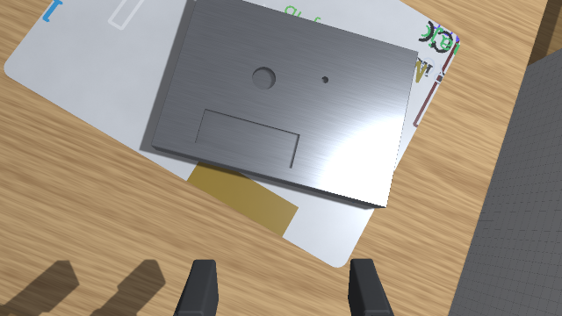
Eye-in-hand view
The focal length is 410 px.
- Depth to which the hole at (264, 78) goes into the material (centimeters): 0.6
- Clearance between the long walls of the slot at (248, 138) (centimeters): 2.6
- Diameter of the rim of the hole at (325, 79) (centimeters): 0.5
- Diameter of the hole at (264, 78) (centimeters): 1.8
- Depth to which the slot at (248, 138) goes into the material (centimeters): 0.3
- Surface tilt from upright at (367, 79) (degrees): 90
